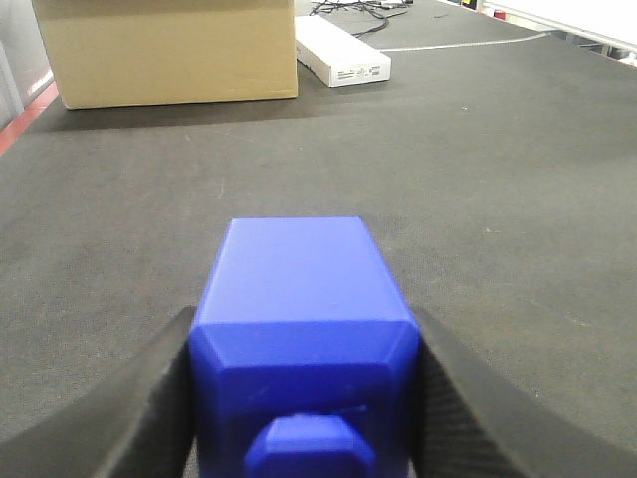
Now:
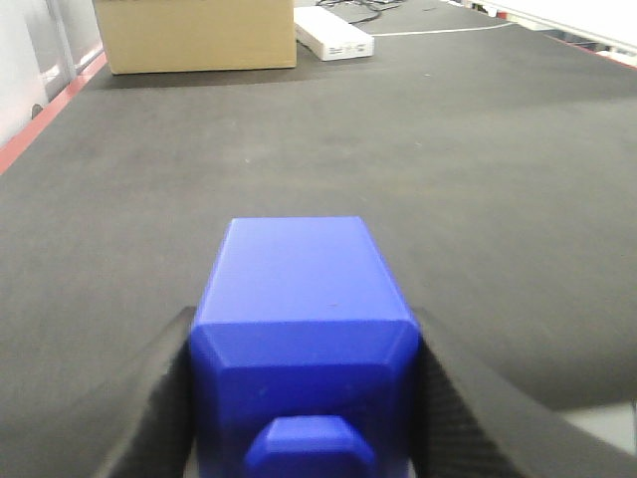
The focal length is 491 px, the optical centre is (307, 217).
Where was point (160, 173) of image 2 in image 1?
[112, 291]
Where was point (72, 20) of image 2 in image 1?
[16, 39]
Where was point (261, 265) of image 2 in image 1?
moved
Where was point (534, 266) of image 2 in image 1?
out of view
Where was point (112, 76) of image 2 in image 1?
[66, 111]
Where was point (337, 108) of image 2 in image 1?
[359, 162]
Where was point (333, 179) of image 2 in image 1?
hidden
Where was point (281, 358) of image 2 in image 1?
moved
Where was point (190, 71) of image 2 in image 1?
[165, 103]
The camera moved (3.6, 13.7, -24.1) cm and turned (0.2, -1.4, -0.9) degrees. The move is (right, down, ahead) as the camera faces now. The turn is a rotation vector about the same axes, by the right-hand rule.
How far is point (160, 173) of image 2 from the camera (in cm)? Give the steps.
Same point in image 1: (112, 291)
Lens distortion: small
Corrected for the turn = (112, 291) rotated by (-0.2, 1.4, 0.9) degrees = (125, 289)
Parallax in y = 289 − 173 = 116 px
Pixels from centre = 289 − 217 = 72 px
Depth = (focal length × move down − pixels from centre × move ahead) ÷ parallax = (491 × 13.7 − 72 × (-24.1)) ÷ 116 = (6726.7 − (-1735.2)) ÷ 116 = 8461.9 ÷ 116 = 72.9 cm
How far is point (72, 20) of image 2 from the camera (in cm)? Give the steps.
Same point in image 1: (16, 39)
Lens distortion: small
Corrected for the turn = (16, 39) rotated by (-0.2, 1.4, 0.9) degrees = (35, 39)
Parallax in x = 35 − 72 = -37 px
Pixels from centre = 35 − 307 = -272 px
Depth = (focal length × move right − pixels from centre × move ahead) ÷ parallax = (491 × 3.6 − (-272) × (-24.1)) ÷ (-37) = (1767.6 − 6555.2) ÷ (-37) = -4787.6 ÷ (-37) = 129.4 cm
